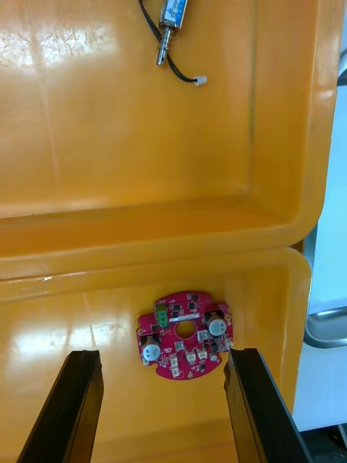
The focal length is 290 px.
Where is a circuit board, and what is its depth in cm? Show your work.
Location: (185, 336)
Endpoints: (137, 341), (232, 330)
Size in pixels = √((232 − 137)² + (341 − 330)²) = 96 px
Actual size ≈ 9.1 cm
Distance = focal length × actual size / size in pixels = 290 × 9.1 / 96 = 27.5 cm
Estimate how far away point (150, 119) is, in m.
0.21
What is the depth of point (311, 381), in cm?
32.2
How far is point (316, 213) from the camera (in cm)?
18.0
